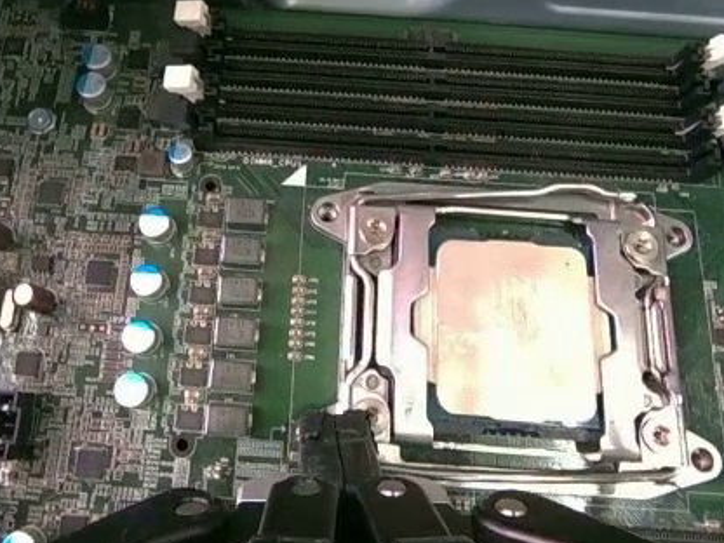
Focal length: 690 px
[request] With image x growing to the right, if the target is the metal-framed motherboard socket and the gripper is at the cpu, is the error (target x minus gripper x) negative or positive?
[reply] negative
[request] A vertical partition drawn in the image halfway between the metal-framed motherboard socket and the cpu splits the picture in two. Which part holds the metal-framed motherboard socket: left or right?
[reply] left
